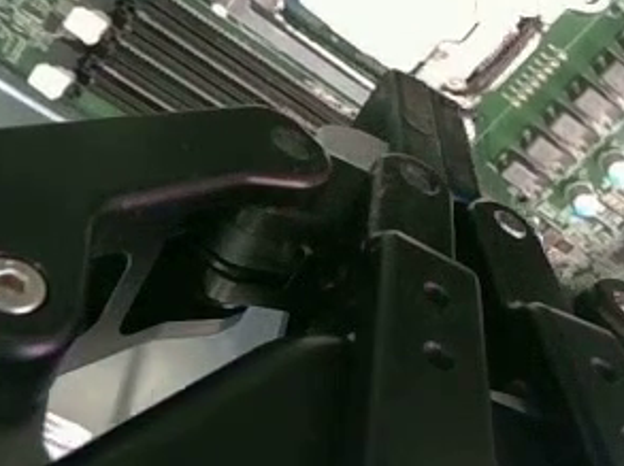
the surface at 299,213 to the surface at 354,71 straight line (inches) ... 5.3
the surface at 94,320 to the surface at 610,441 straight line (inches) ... 2.2
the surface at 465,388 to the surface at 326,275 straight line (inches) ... 1.4
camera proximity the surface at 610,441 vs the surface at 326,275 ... surface at 610,441
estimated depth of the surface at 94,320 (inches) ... 3.8
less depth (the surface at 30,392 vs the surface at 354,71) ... surface at 30,392
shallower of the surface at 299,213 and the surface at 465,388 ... surface at 465,388
